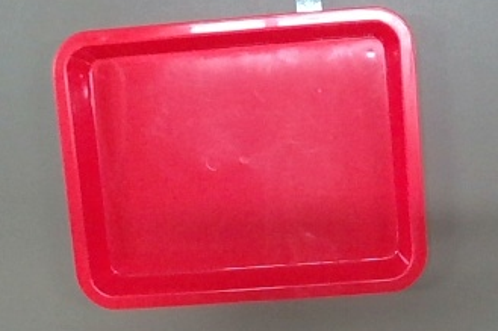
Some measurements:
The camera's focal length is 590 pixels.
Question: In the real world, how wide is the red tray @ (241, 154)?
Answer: About 33.1cm.

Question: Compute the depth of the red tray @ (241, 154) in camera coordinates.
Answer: The camera is 57.1cm from the red tray @ (241, 154).

